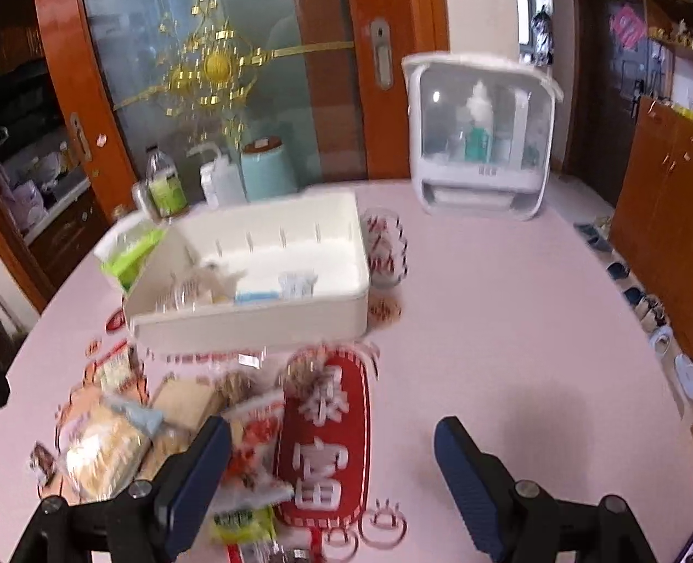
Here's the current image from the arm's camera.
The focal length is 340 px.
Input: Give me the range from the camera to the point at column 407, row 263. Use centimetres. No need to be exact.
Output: Roughly 50 cm.
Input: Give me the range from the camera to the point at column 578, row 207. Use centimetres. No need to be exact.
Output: Roughly 221 cm.
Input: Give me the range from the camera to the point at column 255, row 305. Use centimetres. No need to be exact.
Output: Roughly 34 cm.
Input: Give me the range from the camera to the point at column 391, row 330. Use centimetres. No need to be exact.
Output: Roughly 40 cm.
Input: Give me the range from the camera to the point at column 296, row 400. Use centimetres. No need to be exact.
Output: Roughly 34 cm.
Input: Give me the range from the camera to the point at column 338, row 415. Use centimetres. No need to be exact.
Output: Roughly 32 cm.
